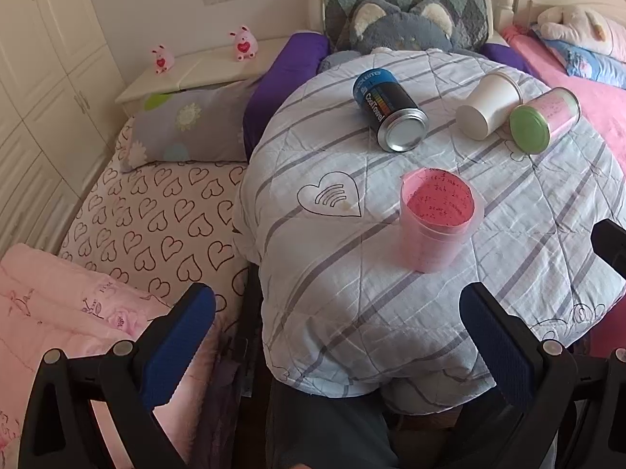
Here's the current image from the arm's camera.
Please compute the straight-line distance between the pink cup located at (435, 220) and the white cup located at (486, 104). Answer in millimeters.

211 millimeters

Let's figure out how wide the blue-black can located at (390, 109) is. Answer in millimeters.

60 millimeters

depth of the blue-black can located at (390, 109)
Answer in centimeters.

31.4 centimeters

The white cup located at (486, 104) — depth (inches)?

12.9 inches

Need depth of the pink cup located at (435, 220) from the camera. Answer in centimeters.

21.7 centimeters

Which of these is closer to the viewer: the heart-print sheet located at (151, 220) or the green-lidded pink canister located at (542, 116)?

the green-lidded pink canister

